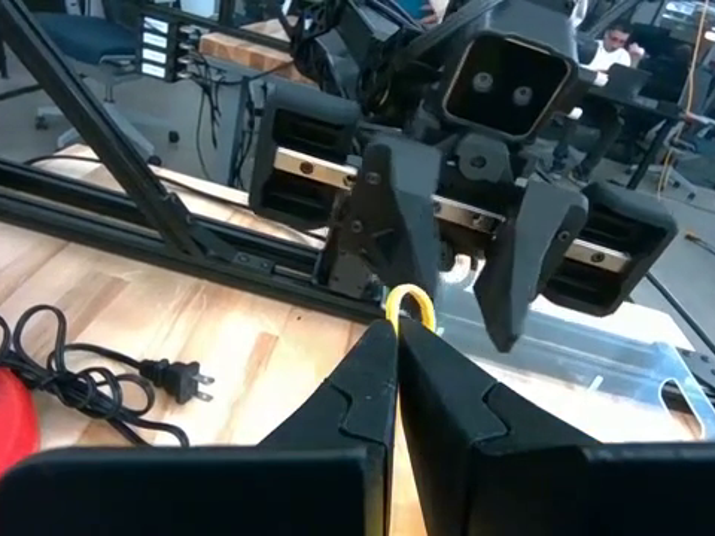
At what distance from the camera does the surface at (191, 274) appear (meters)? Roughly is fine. 0.43 meters
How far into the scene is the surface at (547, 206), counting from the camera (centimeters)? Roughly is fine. 19 centimeters
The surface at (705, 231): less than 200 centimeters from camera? No
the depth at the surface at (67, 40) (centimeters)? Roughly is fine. 215 centimeters
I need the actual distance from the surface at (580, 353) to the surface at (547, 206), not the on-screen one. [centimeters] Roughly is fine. 30 centimeters
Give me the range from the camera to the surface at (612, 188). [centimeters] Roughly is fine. 21 centimeters
